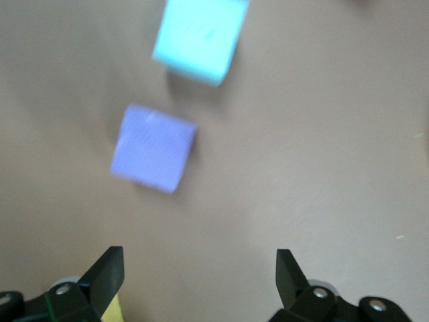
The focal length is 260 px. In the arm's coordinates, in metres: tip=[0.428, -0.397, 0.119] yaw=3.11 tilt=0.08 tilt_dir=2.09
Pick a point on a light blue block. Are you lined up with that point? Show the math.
Light blue block: at (199, 39)
Spot straight below the gripper: (202, 201)
Offset right in the image: about 0.002 m
Offset up in the image: about 0.153 m
Image right, in the arm's axes = (cos(yaw), sin(yaw)) = (cos(3.11), sin(3.11)) = (-1.000, 0.032)
Image up, in the arm's axes = (-sin(yaw), cos(yaw)) = (-0.032, -1.000)
Move = offset right * image right + offset up * image up = 0.002 * (-1.000, 0.032) + 0.153 * (-0.032, -1.000) = (-0.007, -0.153) m
Goal = tip + move = (0.428, -0.397) + (-0.007, -0.153) = (0.421, -0.550) m
Length of the move = sqrt((-0.007)^2 + (-0.153)^2) = 0.153 m
Lined up (within 0.02 m)? 0.153 >= 0.02, so no
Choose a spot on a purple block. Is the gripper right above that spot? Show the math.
Purple block: at (153, 146)
Spot straight below the gripper: (202, 201)
Offset right in the image: about -0.039 m
Offset up in the image: about 0.068 m
Image right, in the arm's axes = (cos(yaw), sin(yaw)) = (cos(3.11), sin(3.11)) = (-1.000, 0.032)
Image up, in the arm's axes = (-sin(yaw), cos(yaw)) = (-0.032, -1.000)
Move = offset right * image right + offset up * image up = -0.039 * (-1.000, 0.032) + 0.068 * (-0.032, -1.000) = (0.037, -0.069) m
Goal = tip + move = (0.428, -0.397) + (0.037, -0.069) = (0.465, -0.466) m
Length of the move = sqrt(0.037^2 + (-0.069)^2) = 0.078 m
Lined up (within 0.02 m)? 0.078 >= 0.02, so no
